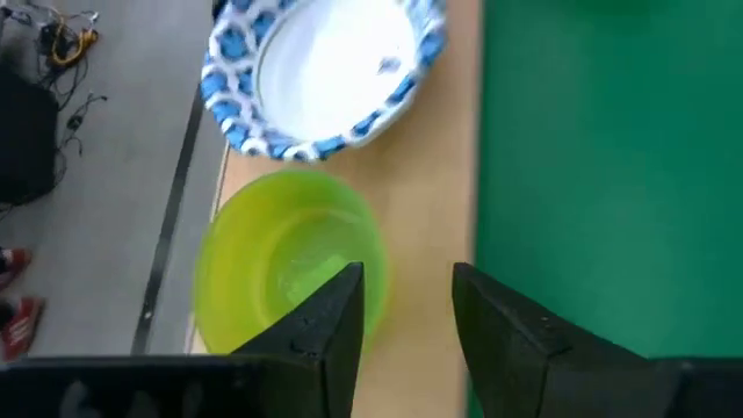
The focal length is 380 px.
### left/right + up/down from the tool axis to the patterned bowl seen at (318,64)
Give it in cm. Spell it out.
five centimetres left / six centimetres up

### Relative to the gripper, is the green bowl seen at (293,228) on the left? Answer yes or no.
yes

### How far is the patterned bowl seen at (318,64) beyond where the jaws currently end, along the gripper axis, in cm? Spell it out.
twenty-one centimetres

